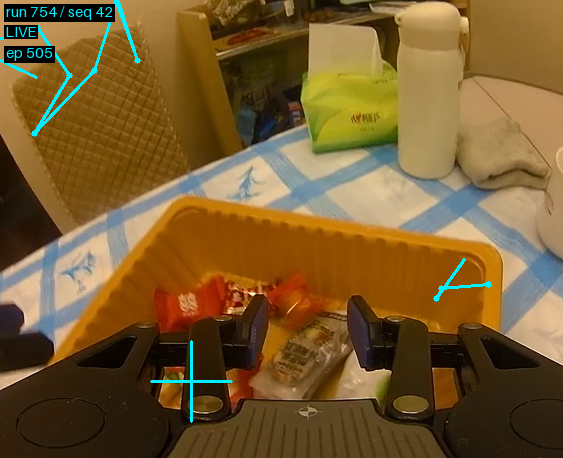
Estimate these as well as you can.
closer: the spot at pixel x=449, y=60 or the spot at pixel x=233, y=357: spot at pixel x=233, y=357
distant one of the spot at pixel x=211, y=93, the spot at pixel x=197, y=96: spot at pixel x=197, y=96
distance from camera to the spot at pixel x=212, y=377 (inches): 2.7
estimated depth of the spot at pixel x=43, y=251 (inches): 16.5
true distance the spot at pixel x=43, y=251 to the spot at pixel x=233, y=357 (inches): 18.3
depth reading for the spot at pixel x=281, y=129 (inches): 38.2
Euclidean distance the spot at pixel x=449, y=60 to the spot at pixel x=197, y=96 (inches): 41.4
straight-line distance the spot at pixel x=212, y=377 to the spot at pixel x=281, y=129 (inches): 37.6
